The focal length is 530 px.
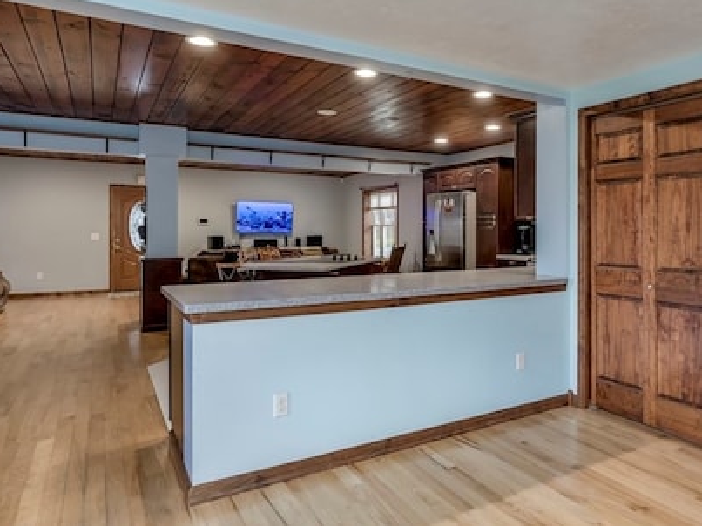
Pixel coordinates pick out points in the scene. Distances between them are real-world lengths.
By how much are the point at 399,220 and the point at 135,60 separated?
653 cm

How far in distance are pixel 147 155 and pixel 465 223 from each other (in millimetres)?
3911

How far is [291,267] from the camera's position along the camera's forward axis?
670 centimetres

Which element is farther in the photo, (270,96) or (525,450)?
(270,96)

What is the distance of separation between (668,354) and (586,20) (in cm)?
200

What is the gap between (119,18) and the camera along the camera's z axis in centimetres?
239

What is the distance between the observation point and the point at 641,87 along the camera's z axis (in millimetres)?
2994

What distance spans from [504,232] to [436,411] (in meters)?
3.78

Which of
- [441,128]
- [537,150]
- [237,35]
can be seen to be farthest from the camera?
[441,128]

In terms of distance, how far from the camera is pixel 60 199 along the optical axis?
32.2ft

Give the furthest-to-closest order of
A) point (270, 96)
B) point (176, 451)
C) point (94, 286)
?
1. point (94, 286)
2. point (270, 96)
3. point (176, 451)

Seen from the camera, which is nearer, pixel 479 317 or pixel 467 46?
pixel 467 46

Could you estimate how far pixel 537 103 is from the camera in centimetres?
369

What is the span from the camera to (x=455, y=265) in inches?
282

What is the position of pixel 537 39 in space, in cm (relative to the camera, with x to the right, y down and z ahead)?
(96, -116, 255)

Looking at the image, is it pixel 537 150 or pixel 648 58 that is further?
pixel 537 150

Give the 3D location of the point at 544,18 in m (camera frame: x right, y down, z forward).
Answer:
(0.90, -1.14, 2.28)

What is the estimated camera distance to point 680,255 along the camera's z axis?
286 cm

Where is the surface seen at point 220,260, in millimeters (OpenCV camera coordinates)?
(-1838, -66, 8054)

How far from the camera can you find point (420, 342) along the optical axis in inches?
122

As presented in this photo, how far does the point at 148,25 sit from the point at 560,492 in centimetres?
287

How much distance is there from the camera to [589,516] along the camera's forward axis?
226cm

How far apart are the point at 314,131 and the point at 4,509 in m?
4.59
